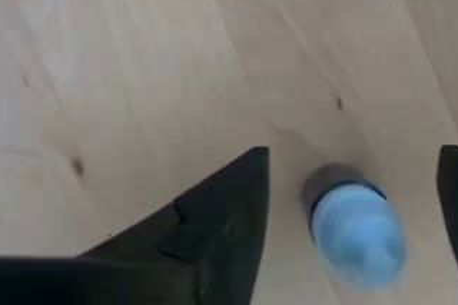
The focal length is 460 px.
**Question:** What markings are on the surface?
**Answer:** Wood grain with small dark knots

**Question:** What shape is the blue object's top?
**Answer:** It looks rounded, like a dome.

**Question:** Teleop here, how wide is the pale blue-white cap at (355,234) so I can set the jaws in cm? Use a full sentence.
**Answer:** The estimated width of the pale blue-white cap at (355,234) is 2.3 centimeters.

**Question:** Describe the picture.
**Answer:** A small object with a light blue rounded top and a dark band sits on a pale wooden surface between black gripper fingers.

